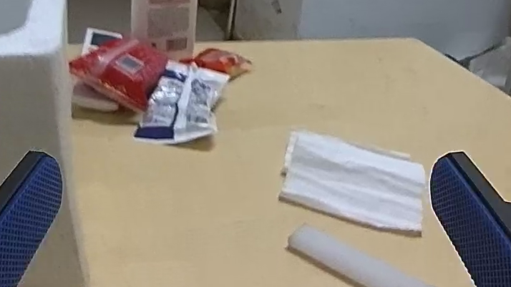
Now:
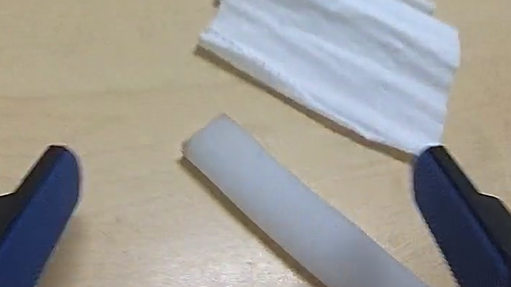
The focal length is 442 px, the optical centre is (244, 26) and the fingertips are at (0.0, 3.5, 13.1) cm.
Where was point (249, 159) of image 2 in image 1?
[325, 241]
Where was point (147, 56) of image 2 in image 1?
[253, 204]
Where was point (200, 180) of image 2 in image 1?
[301, 256]
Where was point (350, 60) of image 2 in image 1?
[363, 191]
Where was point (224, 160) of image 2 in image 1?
[311, 243]
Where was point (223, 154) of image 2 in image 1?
[310, 240]
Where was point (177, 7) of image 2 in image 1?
[262, 178]
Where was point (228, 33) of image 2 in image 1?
[295, 187]
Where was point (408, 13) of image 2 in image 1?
[393, 162]
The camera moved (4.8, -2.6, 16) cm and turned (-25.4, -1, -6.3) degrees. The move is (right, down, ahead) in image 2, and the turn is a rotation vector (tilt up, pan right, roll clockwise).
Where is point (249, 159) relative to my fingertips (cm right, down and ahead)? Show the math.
Match in image 1: (325, 241)
Lens distortion: too large to triangulate
Estimated depth ≈ 14.7 cm
Right of the camera ≈ 0.2 cm
Down from the camera ≈ 4.6 cm
Offset = (right, down, depth) − fingertips = (0.2, 4.6, 14.7) − (0.0, 3.5, 13.1) = (0.2, 1.1, 1.6) cm
If I closed now, would that point be between the fingertips? maybe
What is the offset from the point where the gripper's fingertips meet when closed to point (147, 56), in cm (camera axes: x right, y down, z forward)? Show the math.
Match in image 1: (253, 204)
Lens distortion: large, but it mostly cancels out here
With the camera's turn undone = (253, 204) rotated by (25.4, 1, 6.3) degrees = (252, 0)
Disparity in x = 252 − 147 = 105 px
Pixels from centre = 252 − 244 = 8 px
Depth = (focal length × move right − pixels from centre × move ahead) / disparity = (442 × 4.8 − 8 × 16) / 105 = (2121.6 − 128) / 105 = 1993.6 / 105 = 19.0 cm
Right of the camera = (x − centre x) × depth / focal length = (147 − 244) × 19.0 / 442 = -4.2 cm
Down from the camera = (y − centre y) × depth / focal length = (56 − 26) × 19.0 / 442 = 1.3 cm
Offset = (right, down, depth) − fingertips = (-4.2, 1.3, 19.0) − (0.0, 3.5, 13.1) = (-4.2, -2.2, 5.9) cm
If I closed now, would that point be between the fingertips? no
